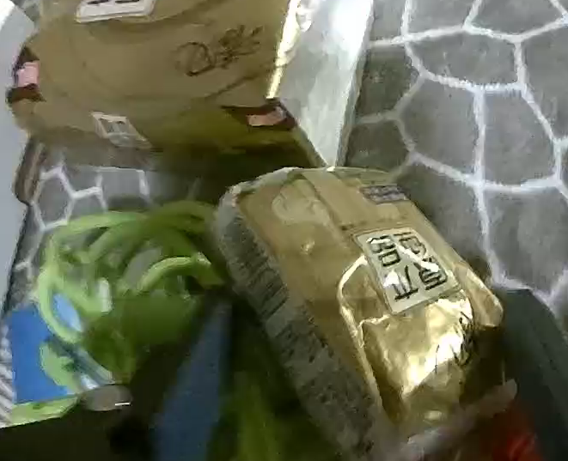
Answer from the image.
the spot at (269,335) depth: 11 cm.
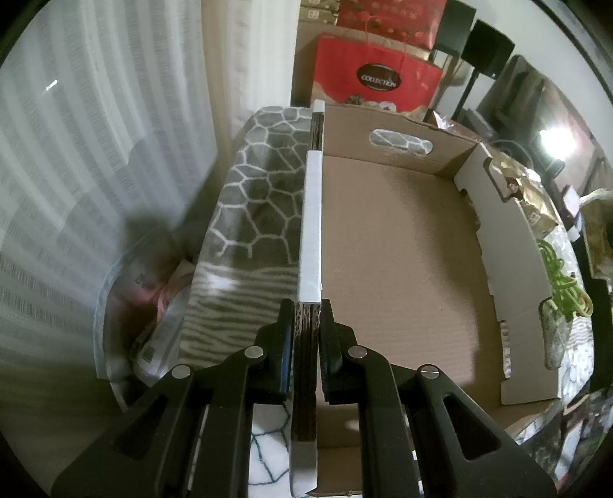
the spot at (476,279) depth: 21 cm.
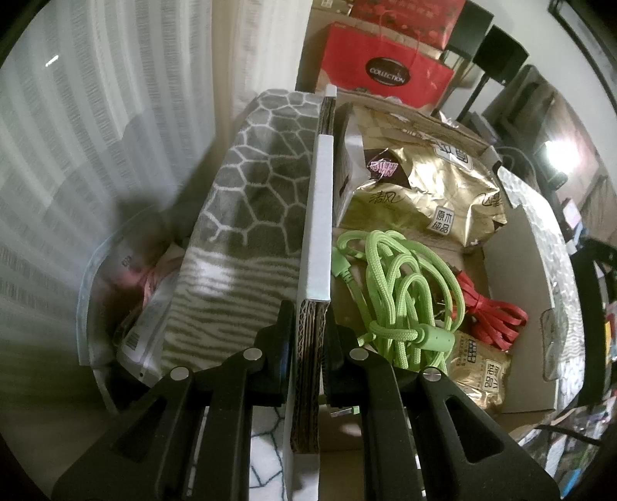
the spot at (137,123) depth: 21 cm.
